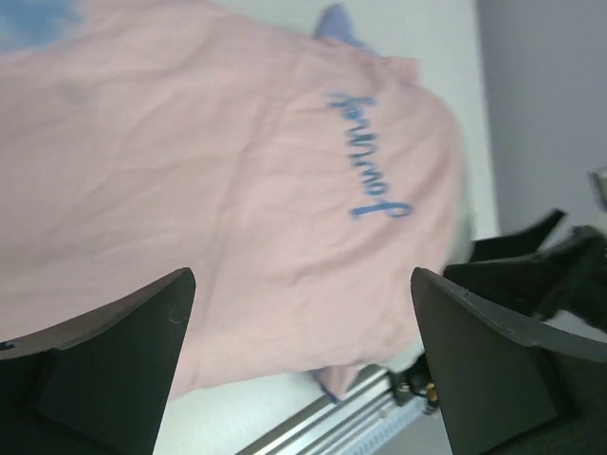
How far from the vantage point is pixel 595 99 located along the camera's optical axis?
62.8cm

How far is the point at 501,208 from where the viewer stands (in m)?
0.774

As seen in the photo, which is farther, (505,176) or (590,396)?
(505,176)

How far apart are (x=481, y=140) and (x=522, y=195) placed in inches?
7.79

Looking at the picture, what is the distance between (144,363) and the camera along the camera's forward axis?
0.345ft

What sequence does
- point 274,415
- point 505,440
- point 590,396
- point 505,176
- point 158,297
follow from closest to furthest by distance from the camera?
1. point 590,396
2. point 505,440
3. point 158,297
4. point 274,415
5. point 505,176

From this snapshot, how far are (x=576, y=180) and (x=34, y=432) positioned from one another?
2.798ft

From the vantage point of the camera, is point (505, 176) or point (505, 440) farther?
point (505, 176)

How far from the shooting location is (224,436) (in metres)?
0.445

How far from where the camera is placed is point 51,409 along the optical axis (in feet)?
0.224

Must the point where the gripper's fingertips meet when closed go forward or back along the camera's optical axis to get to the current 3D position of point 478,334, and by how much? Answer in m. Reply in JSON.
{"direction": "back", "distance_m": 0.058}

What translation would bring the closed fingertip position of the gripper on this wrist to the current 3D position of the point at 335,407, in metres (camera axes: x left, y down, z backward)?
(-0.055, 0.230, -0.376)

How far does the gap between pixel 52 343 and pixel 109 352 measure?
13mm

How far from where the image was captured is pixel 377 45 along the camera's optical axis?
515 mm

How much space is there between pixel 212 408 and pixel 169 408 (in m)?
0.052

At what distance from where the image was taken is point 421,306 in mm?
137

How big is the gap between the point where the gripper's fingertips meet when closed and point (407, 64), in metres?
0.492

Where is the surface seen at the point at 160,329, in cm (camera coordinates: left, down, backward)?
(4.3, 3.0, -11.6)

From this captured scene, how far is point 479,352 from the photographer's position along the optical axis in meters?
0.091

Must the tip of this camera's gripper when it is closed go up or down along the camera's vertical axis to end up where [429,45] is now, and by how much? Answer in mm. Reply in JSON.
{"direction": "up", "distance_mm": 307}

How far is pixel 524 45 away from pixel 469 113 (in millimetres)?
202

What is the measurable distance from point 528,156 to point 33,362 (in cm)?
86.8

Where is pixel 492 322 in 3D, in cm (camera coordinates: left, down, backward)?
(-4.7, 2.2, -8.8)

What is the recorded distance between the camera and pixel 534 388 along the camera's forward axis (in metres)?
0.069

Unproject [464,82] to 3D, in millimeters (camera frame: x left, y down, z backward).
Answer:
(-282, -253, -619)

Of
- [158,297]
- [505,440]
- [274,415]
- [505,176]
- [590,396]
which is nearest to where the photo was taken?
[590,396]

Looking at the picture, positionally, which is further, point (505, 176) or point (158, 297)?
point (505, 176)
